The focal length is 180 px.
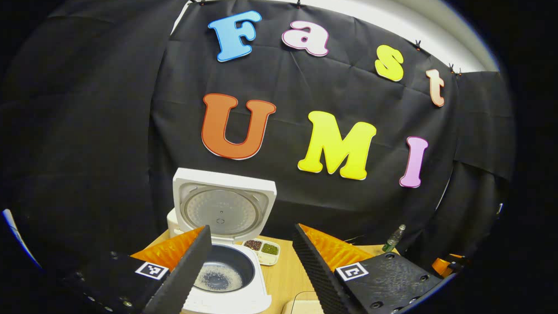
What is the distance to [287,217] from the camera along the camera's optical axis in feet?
2.522

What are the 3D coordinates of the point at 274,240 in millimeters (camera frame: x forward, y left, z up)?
(687, 13, -407)

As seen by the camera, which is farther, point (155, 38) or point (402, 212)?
point (402, 212)

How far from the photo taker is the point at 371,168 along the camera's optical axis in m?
0.754

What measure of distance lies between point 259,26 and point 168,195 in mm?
1027

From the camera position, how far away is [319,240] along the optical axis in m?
0.116

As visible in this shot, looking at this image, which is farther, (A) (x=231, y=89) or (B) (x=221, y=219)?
(A) (x=231, y=89)

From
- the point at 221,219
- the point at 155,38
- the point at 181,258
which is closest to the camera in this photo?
the point at 181,258

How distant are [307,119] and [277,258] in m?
0.634

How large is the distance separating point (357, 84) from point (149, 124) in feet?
3.136

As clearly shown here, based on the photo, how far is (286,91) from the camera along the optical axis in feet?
2.279

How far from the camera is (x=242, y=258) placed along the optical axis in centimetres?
39.8

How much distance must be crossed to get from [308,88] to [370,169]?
502mm

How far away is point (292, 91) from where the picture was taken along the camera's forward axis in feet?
2.281

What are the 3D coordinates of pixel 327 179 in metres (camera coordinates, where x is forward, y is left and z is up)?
(0.759, -0.217, -0.111)

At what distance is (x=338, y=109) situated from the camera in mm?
712

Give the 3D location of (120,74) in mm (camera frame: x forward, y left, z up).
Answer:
(388, 584, 356)

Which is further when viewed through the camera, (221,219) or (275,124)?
(275,124)

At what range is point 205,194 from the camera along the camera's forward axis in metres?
0.347

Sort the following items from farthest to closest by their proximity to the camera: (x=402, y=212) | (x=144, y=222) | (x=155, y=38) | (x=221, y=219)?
(x=402, y=212), (x=144, y=222), (x=155, y=38), (x=221, y=219)

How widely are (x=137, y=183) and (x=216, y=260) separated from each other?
0.526 metres

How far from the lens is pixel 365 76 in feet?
2.199

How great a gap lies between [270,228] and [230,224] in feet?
1.374
